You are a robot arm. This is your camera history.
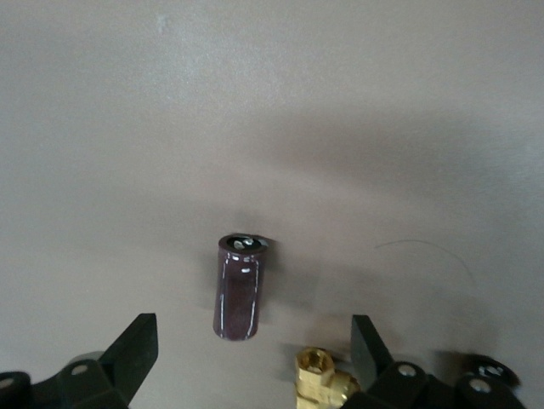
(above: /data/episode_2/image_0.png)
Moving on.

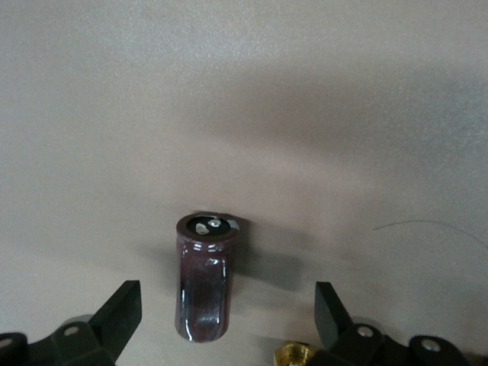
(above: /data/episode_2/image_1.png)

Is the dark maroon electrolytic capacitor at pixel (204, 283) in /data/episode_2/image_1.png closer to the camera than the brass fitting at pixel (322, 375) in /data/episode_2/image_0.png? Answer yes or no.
Yes.

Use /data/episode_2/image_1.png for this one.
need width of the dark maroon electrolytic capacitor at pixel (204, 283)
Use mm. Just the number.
25

